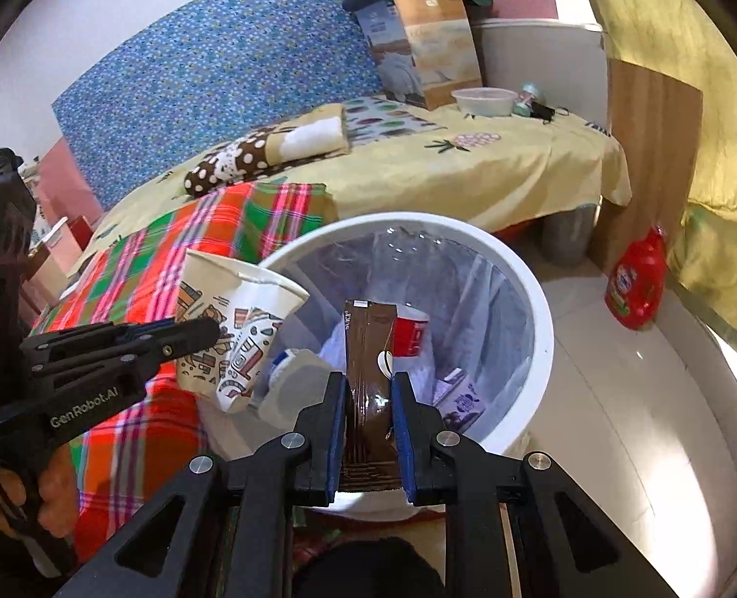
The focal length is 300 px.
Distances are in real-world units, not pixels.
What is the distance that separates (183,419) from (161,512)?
155 mm

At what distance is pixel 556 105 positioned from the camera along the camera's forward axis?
0.70m

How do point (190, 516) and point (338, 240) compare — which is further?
point (338, 240)

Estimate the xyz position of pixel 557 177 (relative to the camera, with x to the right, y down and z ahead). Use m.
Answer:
(0.430, -0.279, 0.550)

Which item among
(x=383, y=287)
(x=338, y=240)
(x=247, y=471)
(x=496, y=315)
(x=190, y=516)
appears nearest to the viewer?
(x=190, y=516)

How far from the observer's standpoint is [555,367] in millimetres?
628

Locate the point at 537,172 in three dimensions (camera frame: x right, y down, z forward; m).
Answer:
(0.370, -0.280, 0.547)

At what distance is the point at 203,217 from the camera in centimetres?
37.3

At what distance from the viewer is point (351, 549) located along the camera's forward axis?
6.60 inches

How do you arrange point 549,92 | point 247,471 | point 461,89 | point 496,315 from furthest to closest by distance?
point 461,89
point 549,92
point 496,315
point 247,471

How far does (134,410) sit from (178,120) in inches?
57.92

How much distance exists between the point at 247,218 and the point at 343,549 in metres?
0.44

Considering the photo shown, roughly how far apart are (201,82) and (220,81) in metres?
0.09

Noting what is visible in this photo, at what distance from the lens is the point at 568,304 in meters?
0.74

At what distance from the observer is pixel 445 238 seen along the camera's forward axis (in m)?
0.25

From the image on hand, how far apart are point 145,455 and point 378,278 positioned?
0.26 metres

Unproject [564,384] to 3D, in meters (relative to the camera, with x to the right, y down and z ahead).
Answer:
(0.471, 0.201, 0.592)

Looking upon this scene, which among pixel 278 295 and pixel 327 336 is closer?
pixel 278 295

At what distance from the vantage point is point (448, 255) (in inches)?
10.13

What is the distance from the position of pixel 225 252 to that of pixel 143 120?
1.38 metres

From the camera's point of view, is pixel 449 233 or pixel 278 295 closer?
pixel 278 295

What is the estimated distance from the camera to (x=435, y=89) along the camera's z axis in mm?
914

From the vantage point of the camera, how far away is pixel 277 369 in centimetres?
19.4
